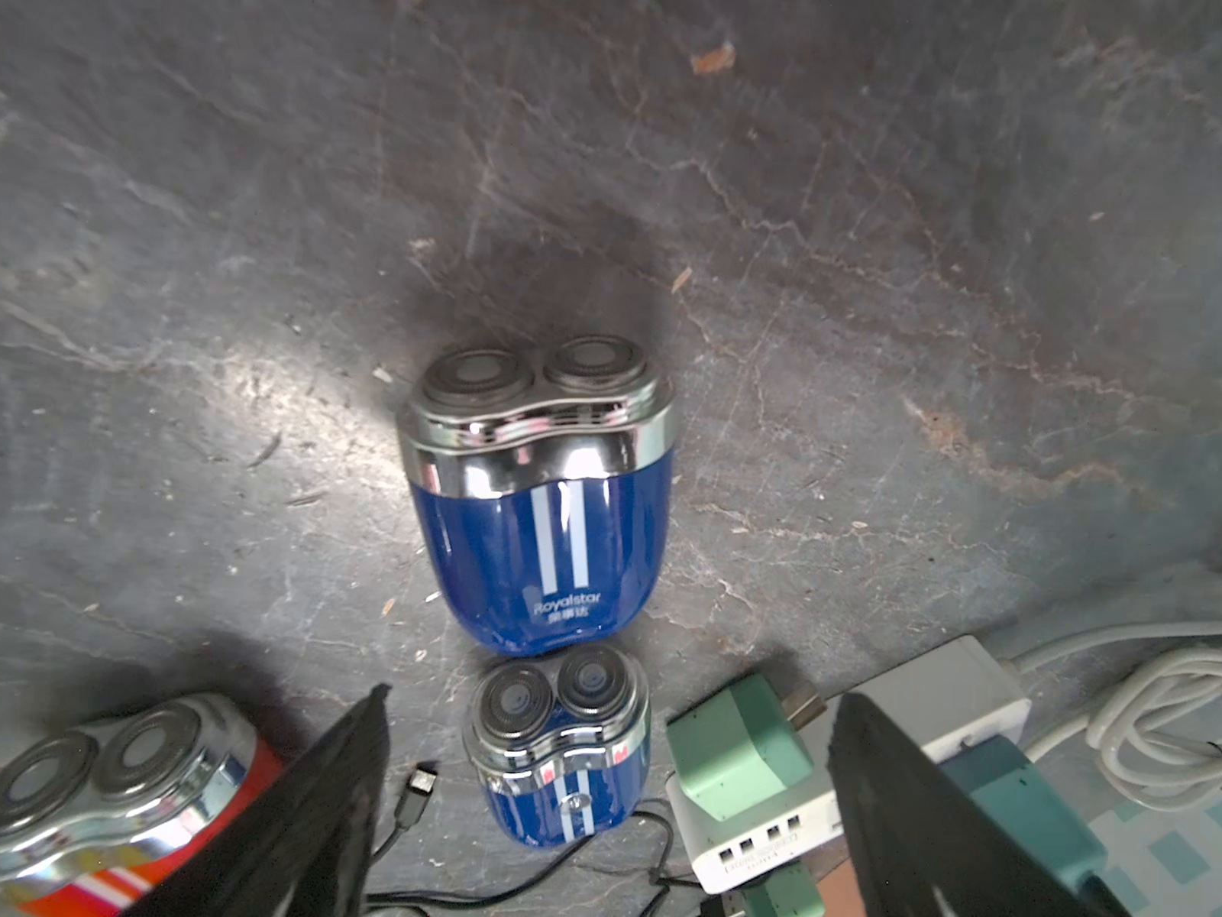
[request] Planning a pinch grasp: is the plugged-in teal adapter near x=741, y=756 narrower than the 8.4 centimetres finger gap?
[reply] yes
